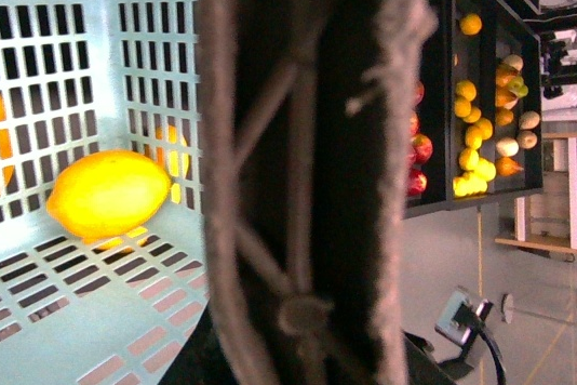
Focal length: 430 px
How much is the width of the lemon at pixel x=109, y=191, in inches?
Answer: 3.0 inches
